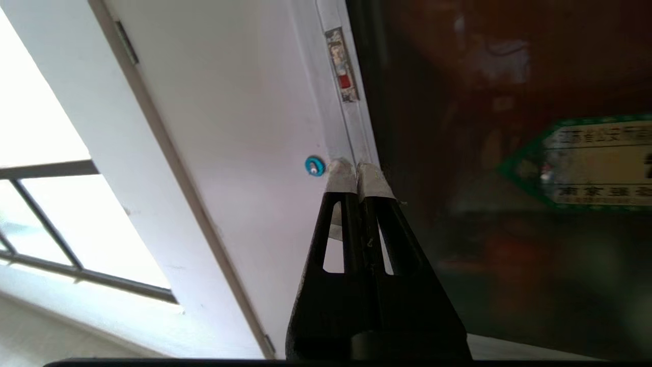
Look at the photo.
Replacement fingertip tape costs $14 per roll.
Estimate how far from the lens the green-bordered white sticker at <586, 162> is. No need to be exact. Answer in a sentence.
It's about 36 centimetres away.
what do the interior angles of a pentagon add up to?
540 degrees
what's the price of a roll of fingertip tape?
$14 per roll
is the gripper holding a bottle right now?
No, no bottle there
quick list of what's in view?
black gripper, white door, window, dark glossy panel, green-edged label, small blue round fitting
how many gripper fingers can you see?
There are two gripper fingers.
